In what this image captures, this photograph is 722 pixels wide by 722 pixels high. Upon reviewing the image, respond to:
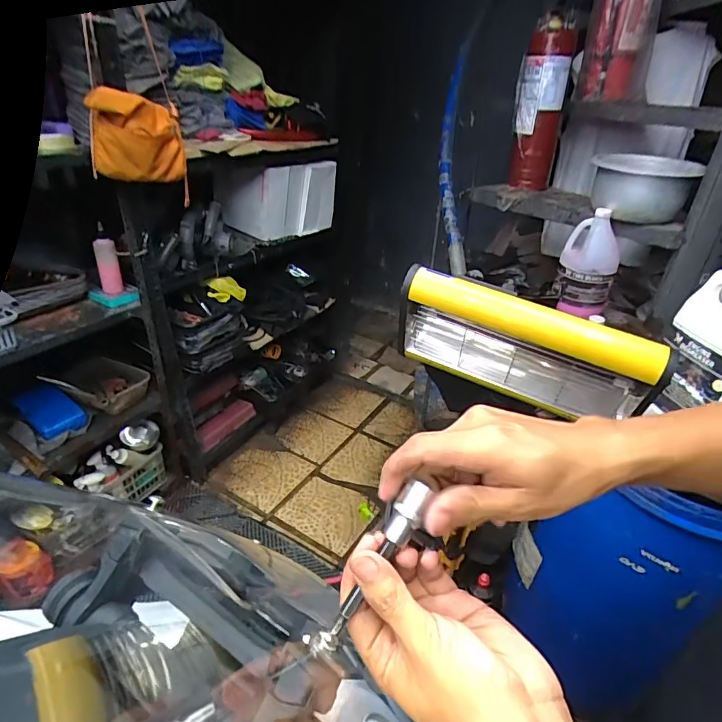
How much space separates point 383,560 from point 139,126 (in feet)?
3.847

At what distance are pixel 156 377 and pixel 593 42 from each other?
172.1 centimetres

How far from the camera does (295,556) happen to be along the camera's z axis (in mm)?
1475

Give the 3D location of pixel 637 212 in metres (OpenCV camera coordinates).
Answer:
(0.691, -0.370, 1.170)

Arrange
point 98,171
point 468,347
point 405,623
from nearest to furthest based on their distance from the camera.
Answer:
point 405,623, point 468,347, point 98,171

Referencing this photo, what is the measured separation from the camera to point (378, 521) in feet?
5.595

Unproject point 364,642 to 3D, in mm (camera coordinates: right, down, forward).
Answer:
(2, 165, 274)

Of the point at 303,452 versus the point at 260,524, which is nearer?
the point at 260,524

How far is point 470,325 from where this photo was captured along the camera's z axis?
75.5 centimetres

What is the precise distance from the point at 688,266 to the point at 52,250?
5.445 feet

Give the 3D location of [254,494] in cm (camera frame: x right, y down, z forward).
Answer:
(-39.1, 49.1, 172.1)

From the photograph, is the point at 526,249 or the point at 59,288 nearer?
the point at 59,288

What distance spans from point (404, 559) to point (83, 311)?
126.5cm

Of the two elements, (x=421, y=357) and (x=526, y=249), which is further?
(x=526, y=249)

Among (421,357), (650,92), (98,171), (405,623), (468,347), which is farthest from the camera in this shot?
(650,92)

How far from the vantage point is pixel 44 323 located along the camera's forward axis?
1.181 meters

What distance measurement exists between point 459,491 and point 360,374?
2.130m

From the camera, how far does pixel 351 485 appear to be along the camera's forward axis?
5.863 feet

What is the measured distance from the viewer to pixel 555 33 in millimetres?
1299

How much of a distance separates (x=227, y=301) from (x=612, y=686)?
4.554 feet

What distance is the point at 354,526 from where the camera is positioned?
1.642 m

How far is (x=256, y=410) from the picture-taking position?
193.3 centimetres

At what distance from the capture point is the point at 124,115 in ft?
3.426
